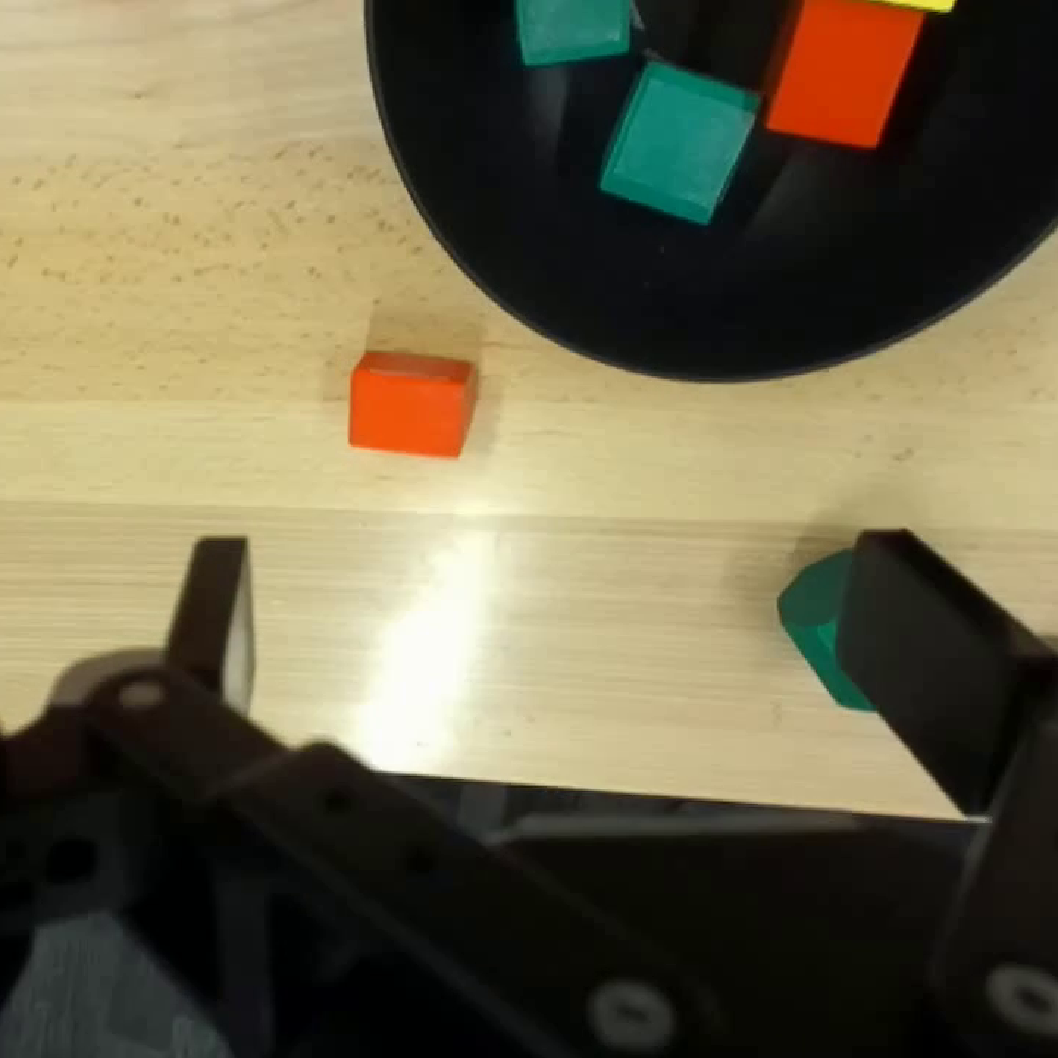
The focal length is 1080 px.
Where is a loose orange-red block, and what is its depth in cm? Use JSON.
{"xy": [410, 412], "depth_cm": 34.8}
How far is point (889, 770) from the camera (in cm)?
40.0
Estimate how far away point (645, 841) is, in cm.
9.5
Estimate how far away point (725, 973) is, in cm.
7.9
